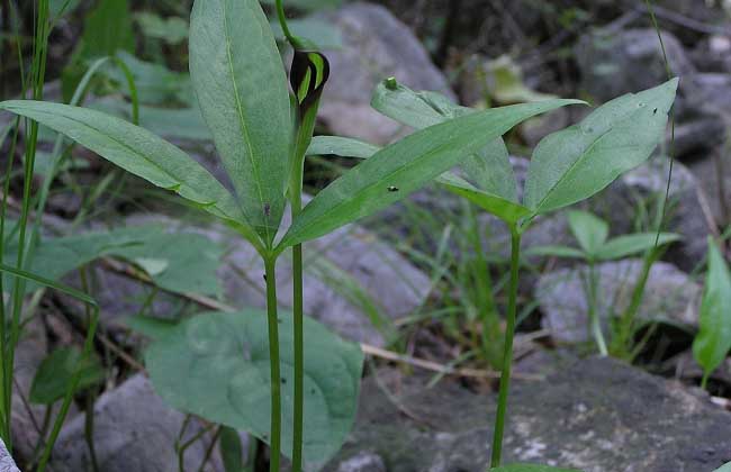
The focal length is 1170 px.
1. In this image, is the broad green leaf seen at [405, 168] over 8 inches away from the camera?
yep
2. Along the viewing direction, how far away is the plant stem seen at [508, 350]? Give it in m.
From where the picture was taken, the plant stem seen at [508, 350] is about 0.521 meters away.
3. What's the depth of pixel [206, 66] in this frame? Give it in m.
Measured from the camera, pixel [206, 66] is 0.520 meters away.
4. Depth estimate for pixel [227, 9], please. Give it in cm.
The depth of pixel [227, 9] is 52.9 centimeters.
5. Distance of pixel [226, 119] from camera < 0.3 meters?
nope
